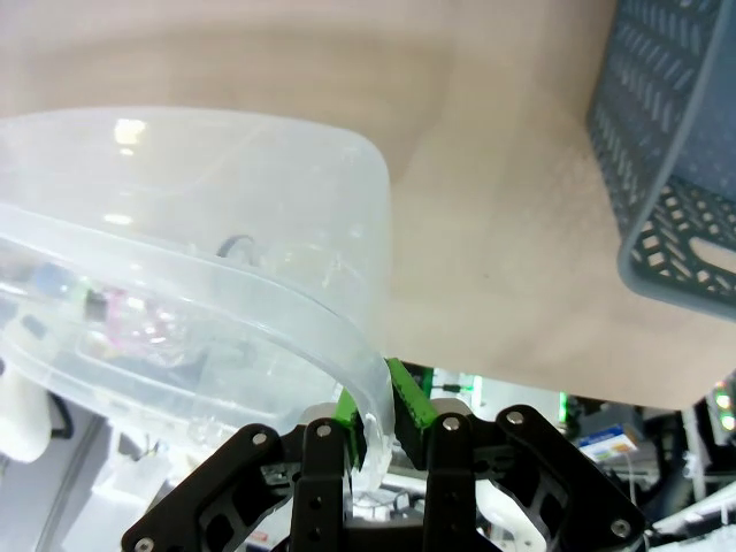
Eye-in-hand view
Depth-wise, of pixel (485, 109) and pixel (515, 274), the nearer is pixel (485, 109).
Depth-wise, of pixel (35, 438) and pixel (708, 109), the nearer is pixel (708, 109).
Depth-wise, of pixel (675, 115) and pixel (537, 247), the nearer is pixel (675, 115).
